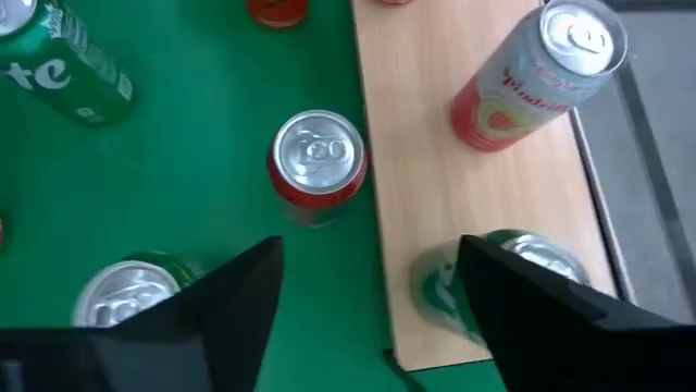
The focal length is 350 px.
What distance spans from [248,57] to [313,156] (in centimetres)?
19.7

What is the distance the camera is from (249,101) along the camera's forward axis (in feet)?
1.133

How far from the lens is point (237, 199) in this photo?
1.061 ft

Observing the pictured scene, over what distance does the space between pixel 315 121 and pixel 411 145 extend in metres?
0.115

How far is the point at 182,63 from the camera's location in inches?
13.63

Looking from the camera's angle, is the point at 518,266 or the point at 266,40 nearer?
the point at 518,266

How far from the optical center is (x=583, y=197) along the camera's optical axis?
31.4 centimetres

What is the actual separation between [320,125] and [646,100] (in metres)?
1.748

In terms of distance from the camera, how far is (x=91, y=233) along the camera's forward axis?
30.2 centimetres

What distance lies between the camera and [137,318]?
6.0 centimetres

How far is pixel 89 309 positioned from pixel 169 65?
250 mm

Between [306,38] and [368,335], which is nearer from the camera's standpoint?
[368,335]

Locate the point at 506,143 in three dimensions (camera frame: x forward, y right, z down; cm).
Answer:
(28.5, 12.9, -4.0)

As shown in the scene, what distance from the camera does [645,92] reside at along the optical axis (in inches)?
56.16

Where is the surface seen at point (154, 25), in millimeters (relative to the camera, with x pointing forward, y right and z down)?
(352, -192, -167)

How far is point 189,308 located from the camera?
2.47 inches

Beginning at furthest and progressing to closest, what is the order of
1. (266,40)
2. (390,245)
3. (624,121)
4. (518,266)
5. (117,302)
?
(624,121) > (266,40) > (390,245) > (117,302) > (518,266)
